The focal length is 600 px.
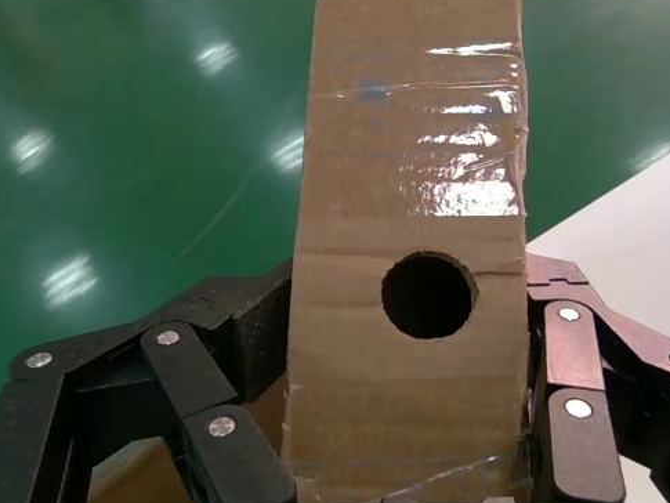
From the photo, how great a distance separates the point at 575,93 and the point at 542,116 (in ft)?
0.16

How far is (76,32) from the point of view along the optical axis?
3.023 ft

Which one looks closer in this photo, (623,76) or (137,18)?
(623,76)

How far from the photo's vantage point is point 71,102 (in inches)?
33.58

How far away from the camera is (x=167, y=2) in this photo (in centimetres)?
90.4

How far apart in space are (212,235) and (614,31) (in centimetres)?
52.7

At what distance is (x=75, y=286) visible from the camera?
705mm

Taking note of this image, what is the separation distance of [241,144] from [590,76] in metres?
0.42

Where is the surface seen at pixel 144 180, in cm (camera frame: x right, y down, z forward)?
(-23.2, -8.8, 75.5)

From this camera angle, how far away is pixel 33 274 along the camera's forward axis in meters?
0.73

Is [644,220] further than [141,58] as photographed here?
No

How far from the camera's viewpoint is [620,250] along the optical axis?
1.837ft

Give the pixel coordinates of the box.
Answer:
[412,169]

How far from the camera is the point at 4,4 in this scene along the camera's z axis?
3.292 feet

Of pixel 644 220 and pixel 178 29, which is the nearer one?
pixel 644 220

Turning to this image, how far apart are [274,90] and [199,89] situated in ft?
0.35

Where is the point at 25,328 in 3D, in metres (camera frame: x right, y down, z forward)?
(-0.341, 0.085, 0.697)

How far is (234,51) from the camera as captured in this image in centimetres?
81.8
